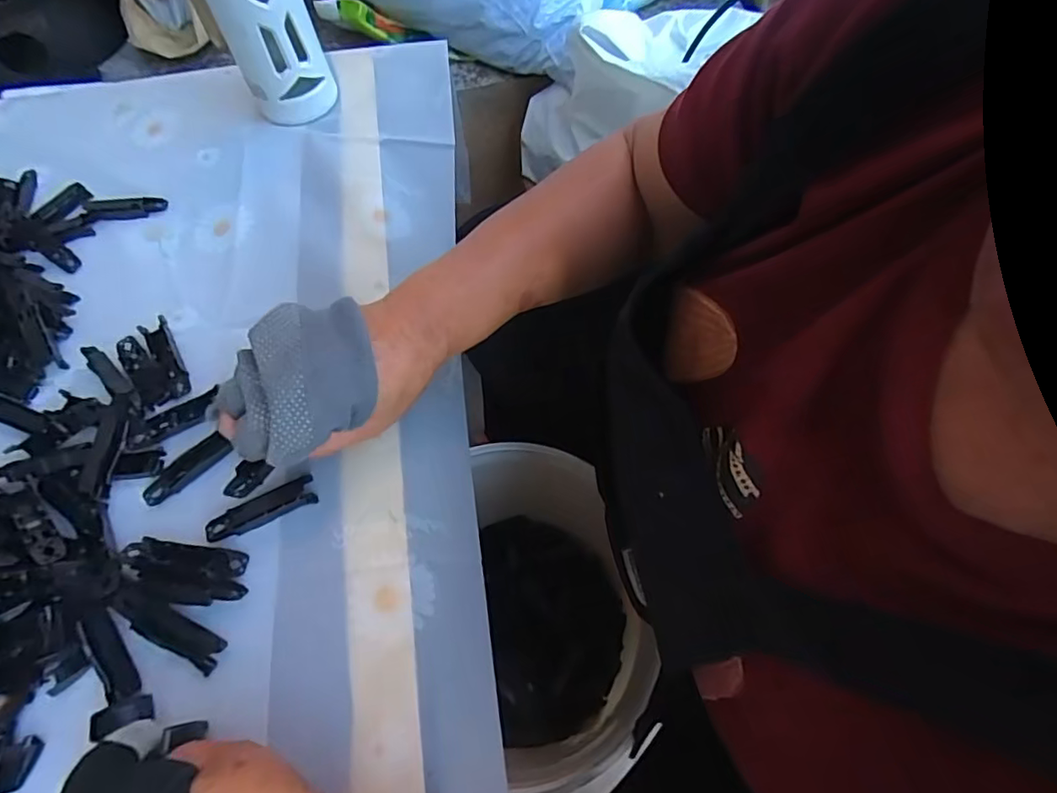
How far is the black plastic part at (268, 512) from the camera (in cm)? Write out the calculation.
Endpoints: (206, 534), (311, 487)
Real size ≈ 6.9 cm
Apparent size = sqrt((311 - 206)^2 + (534 - 487)^2) = 115 px
Focal length ≈ 560 px
Depth = focal length * real size / apparent size = 560 * 6.9 / 115 = 33.6 cm
